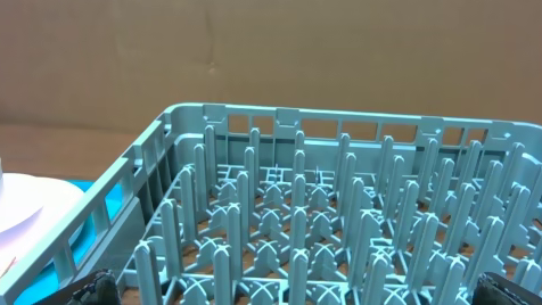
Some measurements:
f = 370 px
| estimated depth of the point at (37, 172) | 508 mm |
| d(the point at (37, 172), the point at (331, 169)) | 392 mm |
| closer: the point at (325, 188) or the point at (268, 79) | the point at (325, 188) |
